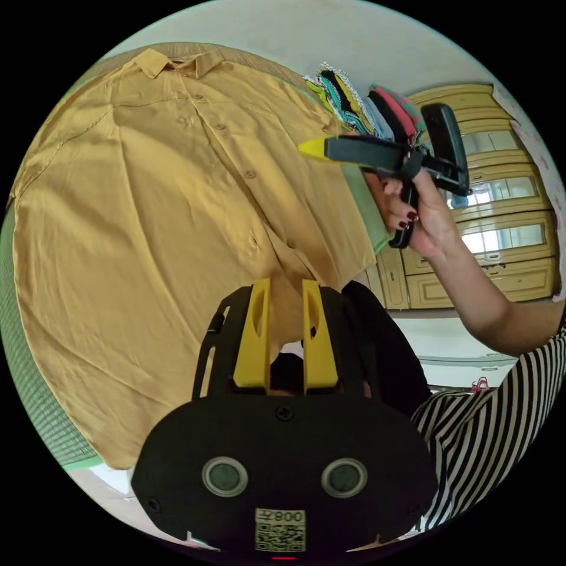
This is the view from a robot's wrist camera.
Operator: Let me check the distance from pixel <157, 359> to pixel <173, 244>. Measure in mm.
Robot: 101 mm.
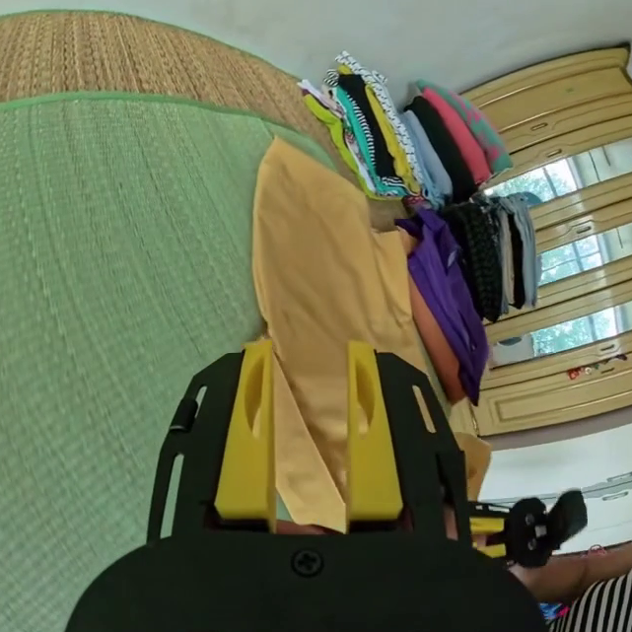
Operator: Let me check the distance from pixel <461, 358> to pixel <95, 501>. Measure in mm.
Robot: 630 mm.
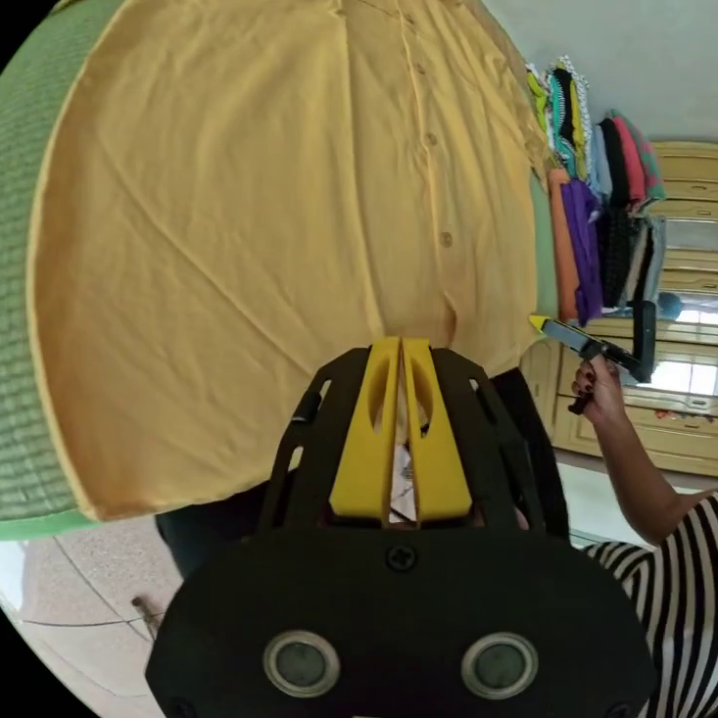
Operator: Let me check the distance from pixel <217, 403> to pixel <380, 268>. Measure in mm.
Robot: 143 mm.
